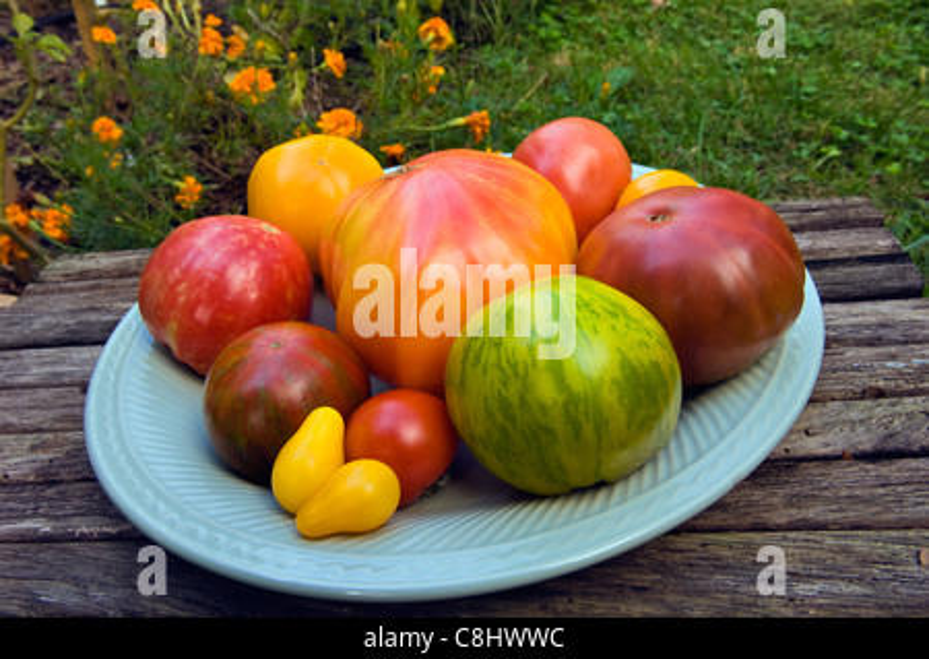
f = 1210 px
Query: The small red tomato located at (579, 166): how much farther than the green striped tomato located at (564, 385)?
Result: 169mm
Query: What's the range from the camera to pixel (71, 348)?
Result: 744mm
Query: In the actual world, the large pink beefsteak tomato located at (438, 255) is how far from the green striped tomato located at (564, 385)?
Result: 100mm
Query: Work out how far the white oval plate is from the camera's viewpoint.
Result: 534mm
